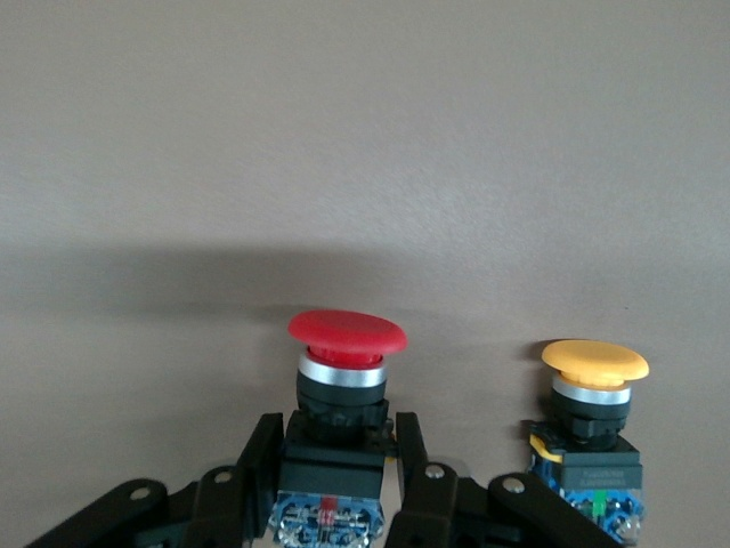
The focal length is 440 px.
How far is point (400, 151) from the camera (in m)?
0.18
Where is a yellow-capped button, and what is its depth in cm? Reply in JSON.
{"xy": [594, 364], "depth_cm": 16.8}
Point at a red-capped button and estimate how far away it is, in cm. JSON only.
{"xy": [346, 339], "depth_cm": 13.4}
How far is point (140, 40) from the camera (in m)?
0.18
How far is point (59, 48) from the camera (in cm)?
17.5
